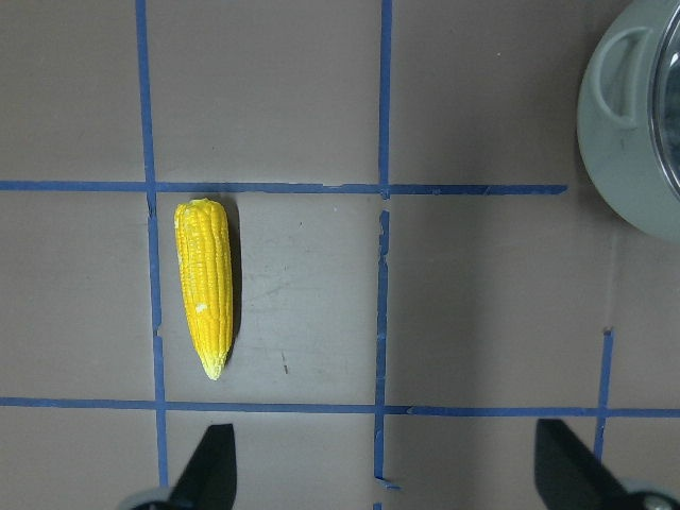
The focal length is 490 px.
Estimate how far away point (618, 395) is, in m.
0.526
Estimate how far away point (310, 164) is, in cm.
49.3
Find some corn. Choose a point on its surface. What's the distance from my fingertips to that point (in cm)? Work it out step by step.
Where the fingertips would meet: at (380, 433), depth ≈ 16.0 cm
Corn: at (205, 285), depth ≈ 47.7 cm
Forward = object depth − fingertip depth = 47.7 − 16.0 = 31.7 cm
Right of the fingertips ≈ -14.7 cm
Down from the fingertips ≈ -2.8 cm
Distance = √(forward² + right² + down²) = √(31.7² + (-14.7)² + (-2.8)²) = 35.1 cm
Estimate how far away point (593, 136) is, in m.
0.436
